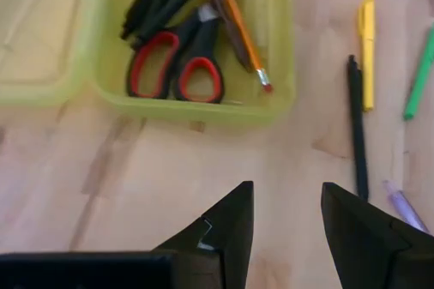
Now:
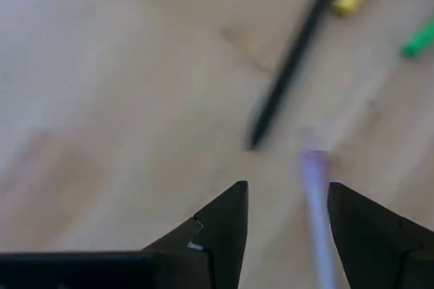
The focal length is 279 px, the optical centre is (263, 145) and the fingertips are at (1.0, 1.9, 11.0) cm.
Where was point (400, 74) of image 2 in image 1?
[410, 130]
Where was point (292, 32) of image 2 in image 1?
[348, 130]
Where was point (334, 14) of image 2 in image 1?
[365, 112]
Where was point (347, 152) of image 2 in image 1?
[411, 187]
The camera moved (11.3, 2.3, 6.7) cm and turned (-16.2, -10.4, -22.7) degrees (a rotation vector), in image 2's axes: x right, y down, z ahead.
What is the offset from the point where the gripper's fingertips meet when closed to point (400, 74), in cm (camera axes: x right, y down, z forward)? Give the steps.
In image 1: (410, 130)
Lens distortion: small
Without the rotation = (410, 130) rotated by (16.2, 10.4, 22.7) degrees = (497, 122)
Parallax in x = 497 - 400 = 97 px
Pixels from centre = 497 - 263 = 234 px
Depth = (focal length × move right - pixels from centre × move ahead) / parallax = (279 × 11.3 - 234 × 6.7) / 97 = (3152.7 - 1567.8) / 97 = 1584.9 / 97 = 16.3 cm
Right of the camera = (x - centre x) × depth / focal length = (400 - 263) × 16.3 / 279 = 8.0 cm
Down from the camera = (y - centre y) × depth / focal length = (74 - 145) × 16.3 / 279 = -4.1 cm
Offset = (right, down, depth) - fingertips = (8.0, -4.1, 16.3) - (1.0, 1.9, 11.0) = (7.0, -6.0, 5.3) cm
Would the fingertips close on that exact spot? no
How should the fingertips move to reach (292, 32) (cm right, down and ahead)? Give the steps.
In image 1: (348, 130)
Lens distortion: small
Without the rotation = (348, 130) rotated by (16.2, 10.4, 22.7) degrees = (427, 95)
Parallax in x = 427 - 292 = 135 px
Pixels from centre = 427 - 263 = 164 px
Depth = (focal length × move right - pixels from centre × move ahead) / parallax = (279 × 11.3 - 164 × 6.7) / 135 = (3152.7 - 1098.8) / 135 = 2053.9 / 135 = 15.2 cm
Right of the camera = (x - centre x) × depth / focal length = (292 - 263) × 15.2 / 279 = 1.6 cm
Down from the camera = (y - centre y) × depth / focal length = (32 - 145) × 15.2 / 279 = -6.2 cm
Offset = (right, down, depth) - fingertips = (1.6, -6.2, 15.2) - (1.0, 1.9, 11.0) = (0.6, -8.1, 4.2) cm
Would the fingertips close on that exact spot? no
